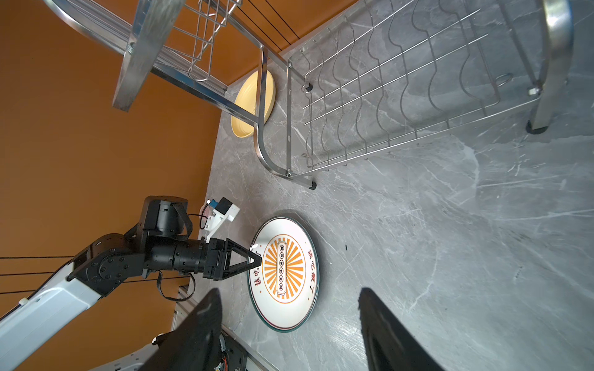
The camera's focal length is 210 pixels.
The point at (151,286) lies at roughly 68.1 centimeters from the camera.
The point at (125,118) lies at roughly 64.8 centimeters from the camera.
The point at (140,62) lies at roughly 14.6 centimeters from the camera.
The point at (498,217) lies at roughly 23.9 centimeters from the camera.
The point at (363,316) lies at roughly 8.9 centimeters from the camera.
